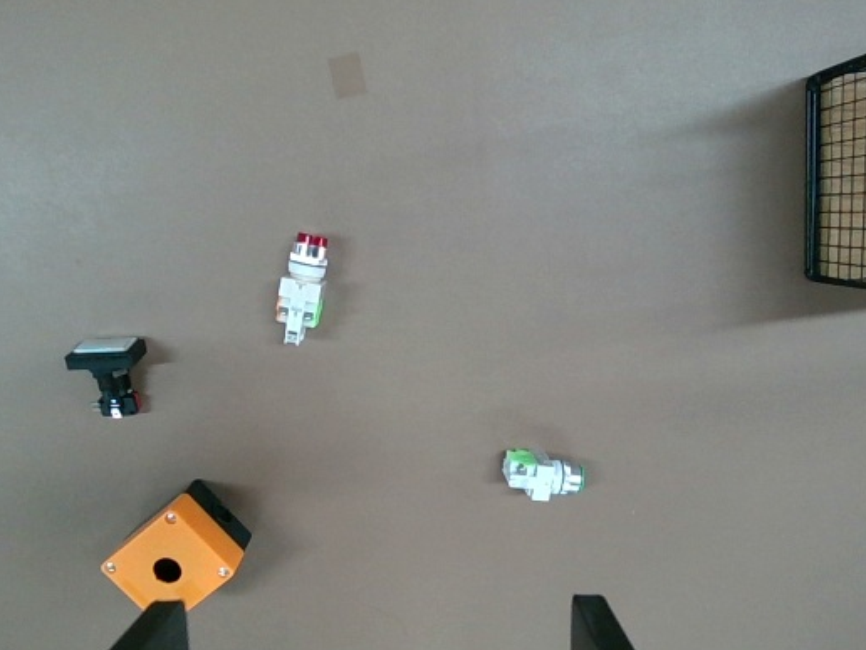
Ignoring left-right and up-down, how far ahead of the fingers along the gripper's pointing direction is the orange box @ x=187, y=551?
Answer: Looks like 31.6 centimetres.
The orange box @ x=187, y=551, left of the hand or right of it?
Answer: Looks like left.
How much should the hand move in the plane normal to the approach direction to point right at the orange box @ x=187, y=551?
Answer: It's 16.9 centimetres to the left and 10.5 centimetres down in the gripper's frame.
